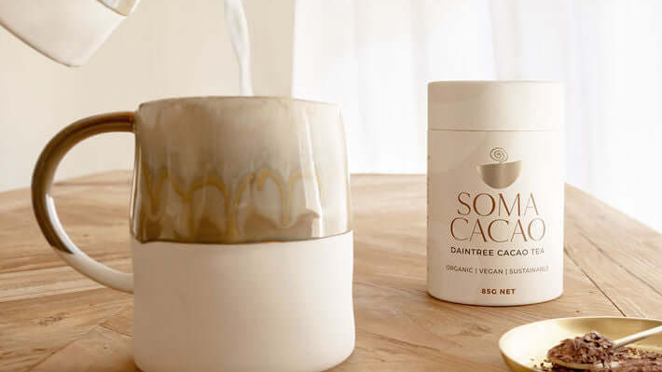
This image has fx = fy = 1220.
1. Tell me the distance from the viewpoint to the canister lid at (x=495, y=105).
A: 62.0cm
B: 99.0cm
A
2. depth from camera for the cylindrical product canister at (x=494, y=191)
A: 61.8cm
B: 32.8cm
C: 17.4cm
A
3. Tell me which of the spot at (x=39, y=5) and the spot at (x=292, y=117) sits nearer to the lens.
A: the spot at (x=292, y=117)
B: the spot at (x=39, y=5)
A
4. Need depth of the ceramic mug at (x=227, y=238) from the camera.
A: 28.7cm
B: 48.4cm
B
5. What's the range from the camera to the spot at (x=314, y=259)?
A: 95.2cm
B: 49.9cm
B
